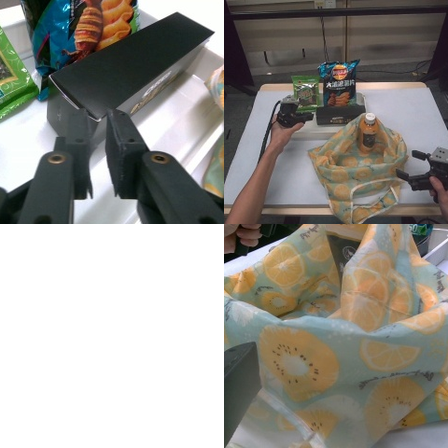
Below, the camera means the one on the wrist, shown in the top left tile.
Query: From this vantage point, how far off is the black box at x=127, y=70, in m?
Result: 0.164 meters
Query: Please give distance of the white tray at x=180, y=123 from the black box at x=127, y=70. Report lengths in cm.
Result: 9.5 centimeters
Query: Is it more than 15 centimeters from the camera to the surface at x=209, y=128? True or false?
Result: true
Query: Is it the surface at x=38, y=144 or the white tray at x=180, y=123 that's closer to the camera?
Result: the surface at x=38, y=144
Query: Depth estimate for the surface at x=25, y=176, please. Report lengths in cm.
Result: 14.7 centimeters
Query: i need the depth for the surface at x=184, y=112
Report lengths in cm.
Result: 23.7 centimeters
